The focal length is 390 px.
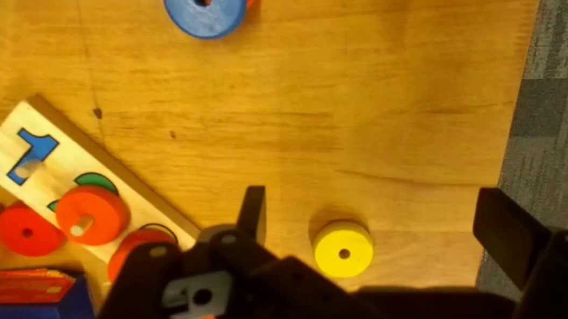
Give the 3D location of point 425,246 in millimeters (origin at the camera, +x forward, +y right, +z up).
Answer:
(248, 90, -55)

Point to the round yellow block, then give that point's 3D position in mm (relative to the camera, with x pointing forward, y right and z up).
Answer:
[333,251], at (238, 30, -56)

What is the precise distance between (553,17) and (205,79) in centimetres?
108.7

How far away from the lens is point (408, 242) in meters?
0.247

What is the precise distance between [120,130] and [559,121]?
122.8 cm

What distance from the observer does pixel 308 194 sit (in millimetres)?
237

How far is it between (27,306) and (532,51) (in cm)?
116.3

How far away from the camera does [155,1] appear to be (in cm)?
19.4

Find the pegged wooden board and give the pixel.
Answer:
(67, 158)

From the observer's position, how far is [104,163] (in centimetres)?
22.4

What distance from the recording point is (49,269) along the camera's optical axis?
0.265 meters

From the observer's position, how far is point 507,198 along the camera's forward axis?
0.458ft

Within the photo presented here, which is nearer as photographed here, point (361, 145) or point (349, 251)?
point (361, 145)

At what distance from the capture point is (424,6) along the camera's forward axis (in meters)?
0.187

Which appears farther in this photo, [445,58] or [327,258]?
[327,258]

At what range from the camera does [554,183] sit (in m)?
1.174

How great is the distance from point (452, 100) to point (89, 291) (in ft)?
0.860

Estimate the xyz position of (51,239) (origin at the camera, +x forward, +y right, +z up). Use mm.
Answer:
(249, -142, -49)

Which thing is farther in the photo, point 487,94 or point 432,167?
point 432,167
